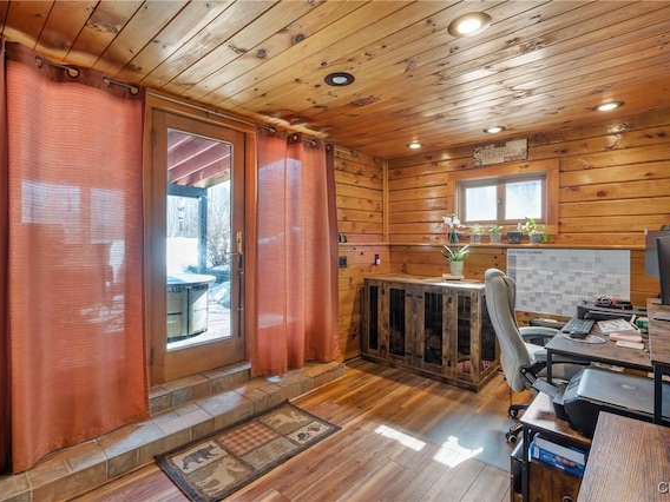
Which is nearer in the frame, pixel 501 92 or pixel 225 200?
pixel 501 92

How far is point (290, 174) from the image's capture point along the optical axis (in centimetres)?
320

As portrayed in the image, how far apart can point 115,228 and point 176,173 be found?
0.69 metres

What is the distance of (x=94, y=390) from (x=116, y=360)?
0.63ft

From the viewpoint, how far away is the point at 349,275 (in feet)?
12.8

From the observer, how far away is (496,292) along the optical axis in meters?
2.15

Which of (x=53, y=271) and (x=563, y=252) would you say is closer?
(x=53, y=271)

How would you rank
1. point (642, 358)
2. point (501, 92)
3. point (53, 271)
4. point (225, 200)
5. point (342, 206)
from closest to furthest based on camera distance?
point (642, 358) → point (53, 271) → point (501, 92) → point (225, 200) → point (342, 206)

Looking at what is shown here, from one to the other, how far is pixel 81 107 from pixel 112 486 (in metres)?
2.13

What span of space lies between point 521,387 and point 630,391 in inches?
26.2

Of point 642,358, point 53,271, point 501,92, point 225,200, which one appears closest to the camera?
point 642,358

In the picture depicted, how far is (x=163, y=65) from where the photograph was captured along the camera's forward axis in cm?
207

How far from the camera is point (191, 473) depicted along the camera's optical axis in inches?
78.5

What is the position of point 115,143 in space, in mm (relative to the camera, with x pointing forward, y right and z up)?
(2138, -1358, 665)

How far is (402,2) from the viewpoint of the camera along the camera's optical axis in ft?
5.04

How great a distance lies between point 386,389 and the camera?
3176mm

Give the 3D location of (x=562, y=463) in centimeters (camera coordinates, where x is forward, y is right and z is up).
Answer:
(145, 92, -87)

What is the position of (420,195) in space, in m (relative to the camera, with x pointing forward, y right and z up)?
(4.13, 1.00, 0.65)

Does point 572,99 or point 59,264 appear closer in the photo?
point 59,264

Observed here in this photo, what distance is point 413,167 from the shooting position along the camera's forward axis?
4.19 metres

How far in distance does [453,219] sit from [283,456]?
2792mm

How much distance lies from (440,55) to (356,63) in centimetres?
47

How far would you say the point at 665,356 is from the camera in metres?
1.23
